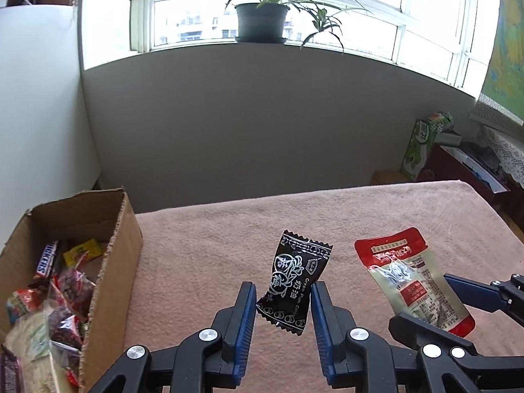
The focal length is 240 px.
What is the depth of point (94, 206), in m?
0.196
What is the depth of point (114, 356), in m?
0.124
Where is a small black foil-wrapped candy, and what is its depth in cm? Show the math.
Location: (300, 262)
Edges: (277, 325), (308, 238)
Span in pixels = √((308 - 277)² + (325 - 238)²) = 92 px
Actual span ≈ 4.3 cm
Distance from the camera = focal length · actual span / span in pixels = 240 · 4.3 / 92 = 11.2 cm
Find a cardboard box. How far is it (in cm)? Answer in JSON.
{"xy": [102, 215], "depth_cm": 20.4}
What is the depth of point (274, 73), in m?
0.560
